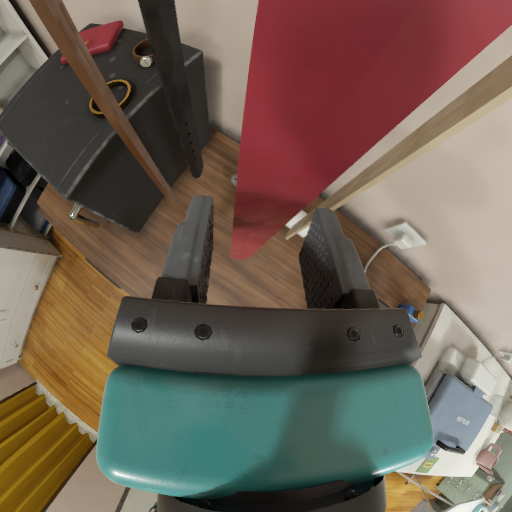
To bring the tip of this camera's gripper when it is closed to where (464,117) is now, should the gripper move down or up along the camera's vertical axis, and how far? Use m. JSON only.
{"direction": "up", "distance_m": 0.047}

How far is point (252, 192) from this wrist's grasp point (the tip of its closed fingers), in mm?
43

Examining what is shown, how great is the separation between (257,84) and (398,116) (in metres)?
0.027

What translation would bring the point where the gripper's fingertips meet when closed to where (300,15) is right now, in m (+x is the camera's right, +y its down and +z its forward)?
(0.003, -0.015, -0.112)

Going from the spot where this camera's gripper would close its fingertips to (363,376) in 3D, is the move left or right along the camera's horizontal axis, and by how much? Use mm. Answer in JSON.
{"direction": "right", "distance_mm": 27}

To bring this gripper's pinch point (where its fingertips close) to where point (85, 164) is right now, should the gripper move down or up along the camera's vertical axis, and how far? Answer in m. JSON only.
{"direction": "up", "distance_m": 0.108}

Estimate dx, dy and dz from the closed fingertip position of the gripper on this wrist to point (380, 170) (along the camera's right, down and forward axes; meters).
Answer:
(0.084, -0.045, 0.018)

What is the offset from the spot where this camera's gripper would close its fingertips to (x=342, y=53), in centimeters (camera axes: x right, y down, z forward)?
(0.9, -1.4, -10.6)

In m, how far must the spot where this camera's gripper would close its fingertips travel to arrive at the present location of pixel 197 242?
0.047

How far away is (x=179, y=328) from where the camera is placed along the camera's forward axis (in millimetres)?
61

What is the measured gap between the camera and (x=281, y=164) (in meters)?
0.064

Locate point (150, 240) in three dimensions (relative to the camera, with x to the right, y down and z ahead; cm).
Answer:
(-25.3, -3.7, 54.9)

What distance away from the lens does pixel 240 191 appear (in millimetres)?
88

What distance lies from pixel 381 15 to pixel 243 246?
9.43 inches

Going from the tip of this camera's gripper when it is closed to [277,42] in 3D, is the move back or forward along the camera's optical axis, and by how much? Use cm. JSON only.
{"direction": "back", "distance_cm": 10.6}

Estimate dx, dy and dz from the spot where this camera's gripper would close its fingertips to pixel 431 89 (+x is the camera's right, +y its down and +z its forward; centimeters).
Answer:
(2.6, -1.3, -10.5)

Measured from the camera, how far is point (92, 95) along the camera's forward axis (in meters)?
0.072

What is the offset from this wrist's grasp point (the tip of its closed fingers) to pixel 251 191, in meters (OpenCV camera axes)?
(-0.004, -0.009, -0.043)

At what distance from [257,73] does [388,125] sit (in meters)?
0.028

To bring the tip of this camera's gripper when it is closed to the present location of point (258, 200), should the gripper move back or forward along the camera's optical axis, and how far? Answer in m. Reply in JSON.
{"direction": "back", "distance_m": 0.033}
